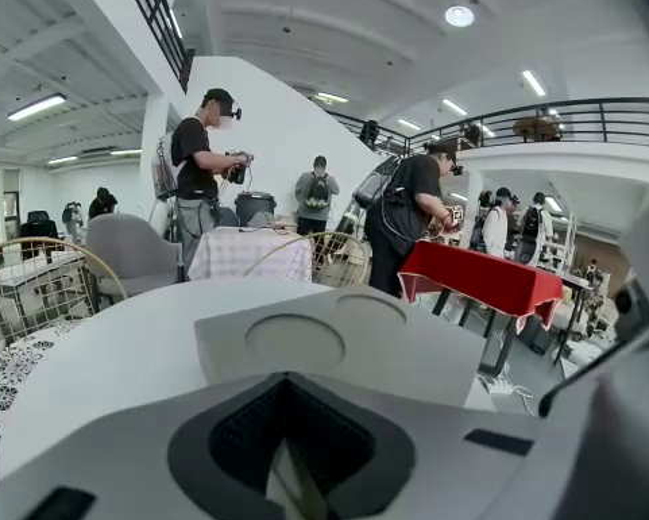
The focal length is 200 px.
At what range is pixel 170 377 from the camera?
135 millimetres

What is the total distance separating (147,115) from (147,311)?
10.236 ft

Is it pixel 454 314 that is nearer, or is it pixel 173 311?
pixel 173 311

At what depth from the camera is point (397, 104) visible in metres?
6.32

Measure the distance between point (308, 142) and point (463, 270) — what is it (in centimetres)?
333.7

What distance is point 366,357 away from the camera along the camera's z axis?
0.15 meters

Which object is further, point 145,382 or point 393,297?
point 393,297

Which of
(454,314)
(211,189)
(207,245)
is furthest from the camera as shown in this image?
(454,314)

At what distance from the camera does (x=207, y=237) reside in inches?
38.45

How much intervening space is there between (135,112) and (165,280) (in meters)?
3.99

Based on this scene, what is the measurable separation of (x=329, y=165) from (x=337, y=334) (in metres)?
3.85

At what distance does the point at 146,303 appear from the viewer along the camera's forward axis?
0.756 ft

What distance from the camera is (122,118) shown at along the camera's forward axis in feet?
7.21

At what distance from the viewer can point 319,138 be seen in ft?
11.22

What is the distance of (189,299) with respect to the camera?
10.75 inches

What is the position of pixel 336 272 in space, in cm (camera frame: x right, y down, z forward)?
(19.2, 18.7, 318.1)

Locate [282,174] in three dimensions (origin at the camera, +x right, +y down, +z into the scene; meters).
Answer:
(-0.677, -1.466, 3.310)

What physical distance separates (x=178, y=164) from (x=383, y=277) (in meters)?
1.52

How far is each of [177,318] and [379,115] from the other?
8.77 meters

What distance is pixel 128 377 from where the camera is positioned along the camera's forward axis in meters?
0.12

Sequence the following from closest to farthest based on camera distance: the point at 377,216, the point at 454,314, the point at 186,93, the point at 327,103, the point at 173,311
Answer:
the point at 173,311
the point at 377,216
the point at 454,314
the point at 186,93
the point at 327,103

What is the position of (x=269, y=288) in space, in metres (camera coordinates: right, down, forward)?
(-0.102, 0.053, 0.367)

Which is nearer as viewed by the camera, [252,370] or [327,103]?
[252,370]
